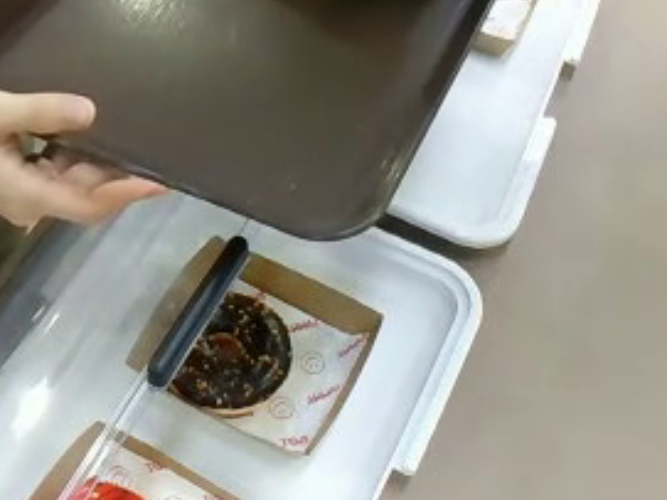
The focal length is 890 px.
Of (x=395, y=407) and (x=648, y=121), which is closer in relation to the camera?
(x=395, y=407)

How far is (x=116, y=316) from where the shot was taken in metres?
0.664

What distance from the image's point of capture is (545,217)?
0.862m

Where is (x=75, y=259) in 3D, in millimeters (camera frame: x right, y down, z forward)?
(-202, 6, 681)

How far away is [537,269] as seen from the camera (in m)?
0.815

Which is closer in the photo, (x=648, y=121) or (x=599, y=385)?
(x=599, y=385)

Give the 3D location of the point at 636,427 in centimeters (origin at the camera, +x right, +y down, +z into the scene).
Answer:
(26.2, 14.6, 72.7)

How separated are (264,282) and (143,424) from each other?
0.168 metres

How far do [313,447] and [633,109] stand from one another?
628 millimetres

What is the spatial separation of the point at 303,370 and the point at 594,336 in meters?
0.283

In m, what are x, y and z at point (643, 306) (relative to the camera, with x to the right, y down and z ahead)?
(0.298, 0.049, 0.821)

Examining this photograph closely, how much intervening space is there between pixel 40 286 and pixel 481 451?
36.2 cm

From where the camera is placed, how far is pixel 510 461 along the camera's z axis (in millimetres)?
673

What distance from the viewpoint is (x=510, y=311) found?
772 millimetres

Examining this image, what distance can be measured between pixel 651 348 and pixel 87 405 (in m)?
0.502

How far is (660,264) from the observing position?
0.865 meters

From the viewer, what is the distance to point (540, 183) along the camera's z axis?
894 mm

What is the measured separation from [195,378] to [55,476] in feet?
0.427

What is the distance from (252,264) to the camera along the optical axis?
0.715 metres

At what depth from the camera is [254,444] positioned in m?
0.615
